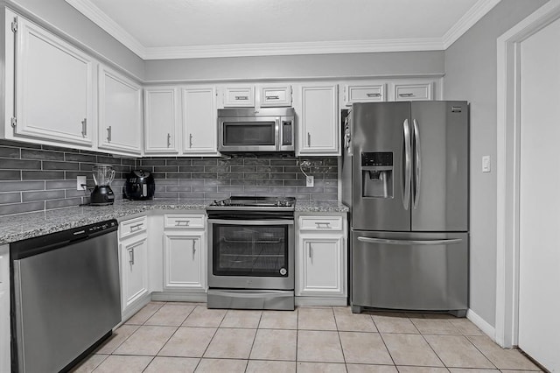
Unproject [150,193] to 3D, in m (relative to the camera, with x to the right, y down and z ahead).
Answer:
(-1.41, 0.08, 3.45)

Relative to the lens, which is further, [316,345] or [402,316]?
[402,316]

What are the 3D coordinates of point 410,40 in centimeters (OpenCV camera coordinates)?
(122, -136, 296)

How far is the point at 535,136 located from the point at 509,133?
0.48ft

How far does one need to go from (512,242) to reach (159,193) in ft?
10.7

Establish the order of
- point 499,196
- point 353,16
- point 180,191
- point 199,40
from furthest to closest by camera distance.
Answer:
point 180,191 → point 199,40 → point 353,16 → point 499,196

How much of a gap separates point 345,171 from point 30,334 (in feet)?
8.32

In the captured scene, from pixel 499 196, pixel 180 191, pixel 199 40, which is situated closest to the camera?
pixel 499 196

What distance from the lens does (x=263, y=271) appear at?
9.21 ft

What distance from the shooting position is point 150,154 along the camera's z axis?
10.7 feet

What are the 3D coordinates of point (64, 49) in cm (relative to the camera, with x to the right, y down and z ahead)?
(-146, -93, 215)

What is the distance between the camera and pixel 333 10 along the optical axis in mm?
2447

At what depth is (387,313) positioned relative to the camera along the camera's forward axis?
2697mm

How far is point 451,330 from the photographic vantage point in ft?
7.79

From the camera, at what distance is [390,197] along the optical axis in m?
2.58

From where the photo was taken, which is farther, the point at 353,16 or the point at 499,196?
the point at 353,16

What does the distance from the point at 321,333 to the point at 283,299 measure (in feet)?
1.68

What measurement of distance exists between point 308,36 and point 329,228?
5.76 ft

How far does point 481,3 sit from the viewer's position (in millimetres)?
2307

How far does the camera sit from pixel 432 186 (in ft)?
8.29

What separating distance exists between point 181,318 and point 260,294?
671 millimetres

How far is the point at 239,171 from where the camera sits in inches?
138

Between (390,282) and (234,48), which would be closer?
(390,282)
